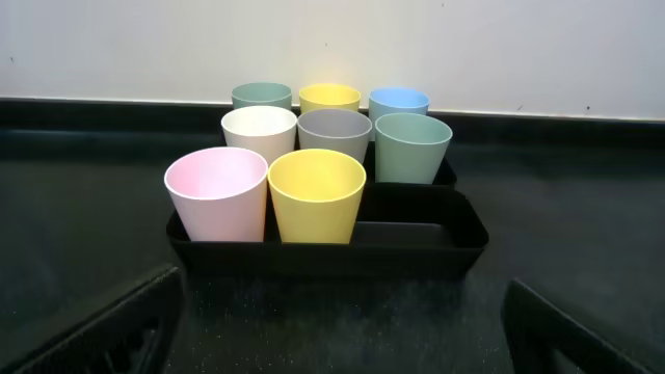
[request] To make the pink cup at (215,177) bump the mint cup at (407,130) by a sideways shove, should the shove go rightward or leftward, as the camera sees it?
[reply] rightward
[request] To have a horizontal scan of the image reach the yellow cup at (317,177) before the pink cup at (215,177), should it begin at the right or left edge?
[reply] right
